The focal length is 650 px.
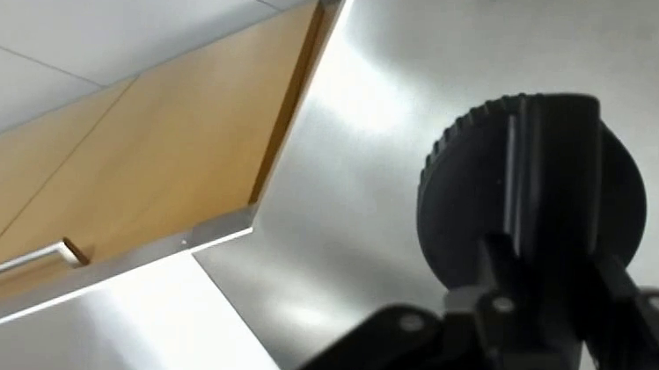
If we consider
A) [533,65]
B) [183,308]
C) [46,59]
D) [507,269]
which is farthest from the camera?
[46,59]

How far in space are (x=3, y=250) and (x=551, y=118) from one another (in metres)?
0.739

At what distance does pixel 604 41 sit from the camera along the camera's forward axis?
0.394 meters

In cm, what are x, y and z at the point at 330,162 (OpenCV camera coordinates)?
(0.2, -1.6, 46.3)

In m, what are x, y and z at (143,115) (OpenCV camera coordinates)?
(-0.268, -0.101, 1.006)

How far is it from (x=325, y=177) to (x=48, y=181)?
58.4cm

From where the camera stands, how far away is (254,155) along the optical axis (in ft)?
2.142

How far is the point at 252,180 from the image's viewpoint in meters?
0.601

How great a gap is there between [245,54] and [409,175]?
25.78 inches

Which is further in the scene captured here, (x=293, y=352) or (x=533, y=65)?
(x=293, y=352)

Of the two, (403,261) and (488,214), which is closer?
(488,214)

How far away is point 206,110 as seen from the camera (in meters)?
0.882

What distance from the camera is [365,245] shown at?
19.75 inches

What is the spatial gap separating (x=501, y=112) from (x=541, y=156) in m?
0.026

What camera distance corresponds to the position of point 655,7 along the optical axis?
1.244 ft

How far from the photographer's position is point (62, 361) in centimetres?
59.4

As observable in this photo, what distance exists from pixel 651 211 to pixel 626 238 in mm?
331

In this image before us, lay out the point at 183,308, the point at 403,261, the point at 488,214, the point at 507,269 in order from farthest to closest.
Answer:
the point at 183,308 > the point at 403,261 > the point at 488,214 > the point at 507,269

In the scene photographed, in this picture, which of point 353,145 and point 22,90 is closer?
point 353,145

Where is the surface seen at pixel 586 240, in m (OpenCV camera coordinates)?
(0.059, 0.013, 0.142)

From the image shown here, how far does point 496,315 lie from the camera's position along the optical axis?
12.0 centimetres

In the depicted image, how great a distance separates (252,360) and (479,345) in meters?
0.494

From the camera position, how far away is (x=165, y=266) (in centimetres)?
53.1
